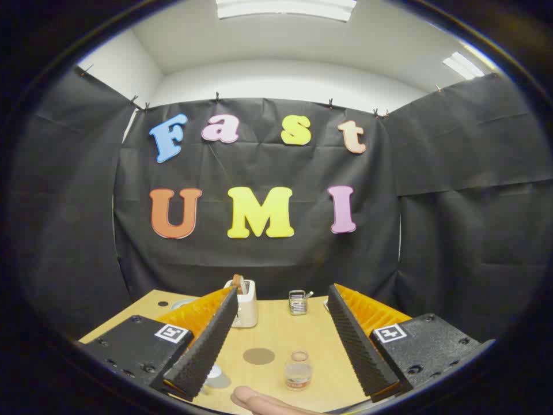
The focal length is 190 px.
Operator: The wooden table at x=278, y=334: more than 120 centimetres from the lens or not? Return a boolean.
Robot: false
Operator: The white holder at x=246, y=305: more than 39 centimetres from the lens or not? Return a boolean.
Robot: true
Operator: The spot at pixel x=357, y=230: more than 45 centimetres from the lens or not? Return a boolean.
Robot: true
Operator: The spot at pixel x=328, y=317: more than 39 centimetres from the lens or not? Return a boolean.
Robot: true
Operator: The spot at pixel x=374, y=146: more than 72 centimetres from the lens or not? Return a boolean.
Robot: true
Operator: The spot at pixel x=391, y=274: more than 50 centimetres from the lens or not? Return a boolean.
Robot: true
